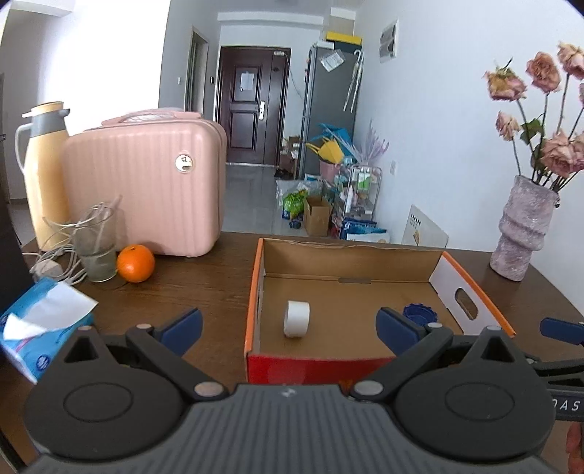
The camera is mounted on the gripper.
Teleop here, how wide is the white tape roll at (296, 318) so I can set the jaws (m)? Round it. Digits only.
0.03
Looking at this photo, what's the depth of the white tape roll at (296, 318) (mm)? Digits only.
309
